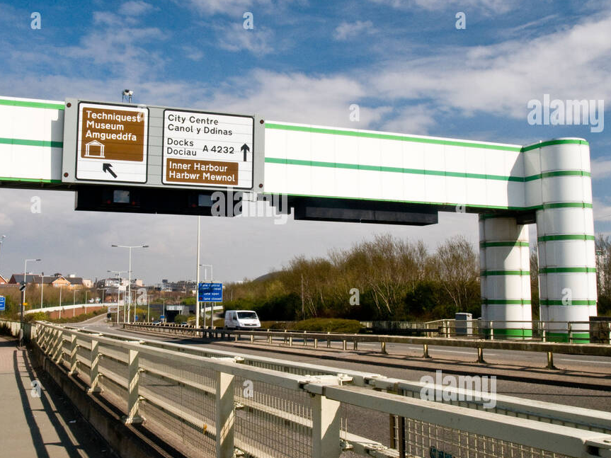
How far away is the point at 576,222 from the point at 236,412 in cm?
2439

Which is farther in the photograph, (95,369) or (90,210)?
(90,210)

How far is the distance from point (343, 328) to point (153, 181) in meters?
23.2

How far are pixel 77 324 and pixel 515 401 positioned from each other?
233 ft

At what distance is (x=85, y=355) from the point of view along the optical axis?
12.5m

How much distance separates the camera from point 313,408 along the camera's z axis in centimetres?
356

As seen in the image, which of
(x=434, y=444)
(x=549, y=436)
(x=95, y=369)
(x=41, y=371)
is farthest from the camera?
(x=41, y=371)

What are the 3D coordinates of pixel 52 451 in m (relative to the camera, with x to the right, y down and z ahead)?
(-3.24, 2.86, 7.83)

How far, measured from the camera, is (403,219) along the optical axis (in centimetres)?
2596

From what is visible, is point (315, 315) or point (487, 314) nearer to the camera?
point (487, 314)

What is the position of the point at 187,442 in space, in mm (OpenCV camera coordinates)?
(-1185, 2137, 6254)

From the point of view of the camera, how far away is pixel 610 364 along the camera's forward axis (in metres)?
19.0

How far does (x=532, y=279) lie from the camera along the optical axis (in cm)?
4733

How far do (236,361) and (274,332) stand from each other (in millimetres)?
25995

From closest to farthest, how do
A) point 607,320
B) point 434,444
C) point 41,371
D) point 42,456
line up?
point 434,444, point 42,456, point 41,371, point 607,320

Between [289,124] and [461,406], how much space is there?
69.8 feet

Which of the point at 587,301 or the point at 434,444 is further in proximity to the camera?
the point at 587,301

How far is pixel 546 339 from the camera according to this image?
2622cm

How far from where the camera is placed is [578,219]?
2655 cm

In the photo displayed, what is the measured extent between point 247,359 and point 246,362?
0.97 ft

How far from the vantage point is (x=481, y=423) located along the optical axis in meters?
2.44

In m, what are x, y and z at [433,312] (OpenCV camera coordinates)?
(9.36, 6.15, 47.62)

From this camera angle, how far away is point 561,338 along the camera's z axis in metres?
25.8
